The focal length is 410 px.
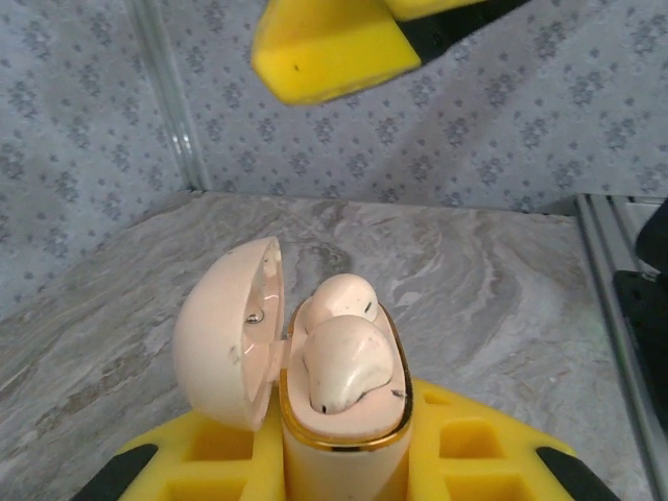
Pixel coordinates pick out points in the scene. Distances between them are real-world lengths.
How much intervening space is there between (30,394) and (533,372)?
1.649ft

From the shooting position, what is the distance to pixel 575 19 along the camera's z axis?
1.751ft

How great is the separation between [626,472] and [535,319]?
0.163 meters

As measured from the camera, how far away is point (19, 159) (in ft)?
1.816

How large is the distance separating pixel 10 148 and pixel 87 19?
0.242 m

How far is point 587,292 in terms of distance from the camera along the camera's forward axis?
46.4 centimetres

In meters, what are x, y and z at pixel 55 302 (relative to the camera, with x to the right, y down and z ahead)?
(-0.380, 0.068, 0.544)

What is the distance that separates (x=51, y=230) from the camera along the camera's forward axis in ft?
1.979

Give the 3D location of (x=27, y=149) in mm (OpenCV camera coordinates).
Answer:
(-433, -141, 563)

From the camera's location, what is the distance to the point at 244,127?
785 mm

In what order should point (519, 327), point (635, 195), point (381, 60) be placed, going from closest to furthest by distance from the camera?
point (381, 60), point (519, 327), point (635, 195)

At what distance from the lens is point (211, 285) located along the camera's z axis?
2.59 inches

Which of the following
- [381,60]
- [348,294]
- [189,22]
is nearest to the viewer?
[348,294]

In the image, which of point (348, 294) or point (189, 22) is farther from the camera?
point (189, 22)

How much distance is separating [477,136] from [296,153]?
12.88 inches

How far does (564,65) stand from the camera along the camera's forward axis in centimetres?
56.6

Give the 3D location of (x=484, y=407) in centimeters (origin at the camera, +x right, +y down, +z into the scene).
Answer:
(2.6, 2.8, 7.3)

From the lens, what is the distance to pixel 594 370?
0.378 m

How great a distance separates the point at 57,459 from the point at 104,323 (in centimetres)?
17.8

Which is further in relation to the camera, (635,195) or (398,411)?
(635,195)

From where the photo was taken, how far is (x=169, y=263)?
23.46 inches

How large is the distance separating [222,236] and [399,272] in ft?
0.960

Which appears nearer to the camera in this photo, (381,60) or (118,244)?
(381,60)
